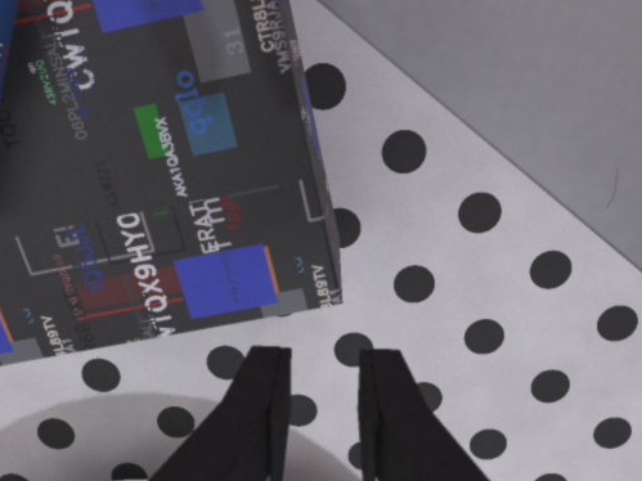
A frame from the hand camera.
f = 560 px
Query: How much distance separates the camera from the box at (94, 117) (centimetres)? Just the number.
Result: 11.7
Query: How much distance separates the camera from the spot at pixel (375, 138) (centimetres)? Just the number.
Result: 16.5
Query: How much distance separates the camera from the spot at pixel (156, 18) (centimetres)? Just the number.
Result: 11.0
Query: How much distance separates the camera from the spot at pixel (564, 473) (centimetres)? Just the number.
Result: 20.8
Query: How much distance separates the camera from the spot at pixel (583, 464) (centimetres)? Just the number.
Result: 20.6
